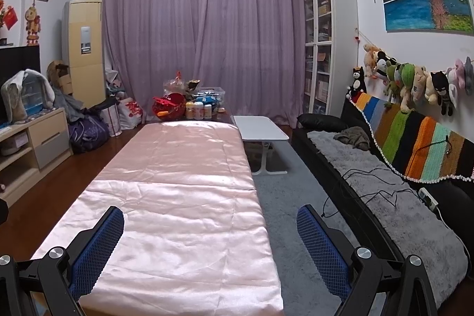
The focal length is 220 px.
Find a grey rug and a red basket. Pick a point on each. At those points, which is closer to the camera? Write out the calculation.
Grey rug: at (310, 307), depth ≈ 54.8 cm
Red basket: at (174, 106), depth ≈ 129.5 cm
Depths: 54.8 < 129.5
Answer: grey rug
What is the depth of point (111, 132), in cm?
223.3
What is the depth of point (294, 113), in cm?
251.9
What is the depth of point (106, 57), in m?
2.344
